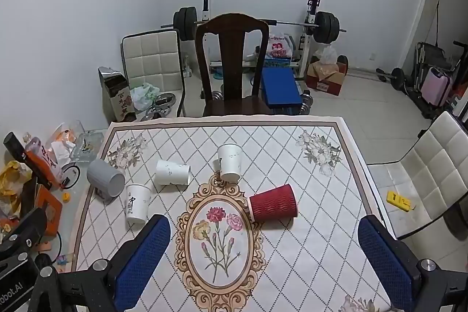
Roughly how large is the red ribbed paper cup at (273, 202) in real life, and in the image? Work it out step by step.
True size ≈ 10.8 cm
Opposite edges: (249, 206), (295, 200)
Size in pixels = √((295 - 249)² + (206 - 200)²) = 46 px
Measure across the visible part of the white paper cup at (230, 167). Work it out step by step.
True size ≈ 10.6 cm
Opposite edges: (229, 144), (231, 182)
Size in pixels = √((231 - 229)² + (182 - 144)²) = 38 px
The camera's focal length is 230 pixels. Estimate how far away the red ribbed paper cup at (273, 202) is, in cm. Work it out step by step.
Distance from the camera = focal length × true size / size in pixels = 230 × 10.8 / 46 = 54.0 cm
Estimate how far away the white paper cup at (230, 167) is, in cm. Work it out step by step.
Distance from the camera = focal length × true size / size in pixels = 230 × 10.6 / 38 = 64.2 cm
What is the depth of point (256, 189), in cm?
61.5
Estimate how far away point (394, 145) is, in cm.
183.9
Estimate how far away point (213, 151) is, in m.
0.692
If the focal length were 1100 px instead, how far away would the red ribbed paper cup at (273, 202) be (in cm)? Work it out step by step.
Distance from the camera = focal length × true size / size in pixels = 1100 × 10.8 / 46 = 258.3 cm
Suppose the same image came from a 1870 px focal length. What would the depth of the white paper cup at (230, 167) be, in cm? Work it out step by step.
Distance from the camera = focal length × true size / size in pixels = 1870 × 10.6 / 38 = 521.6 cm
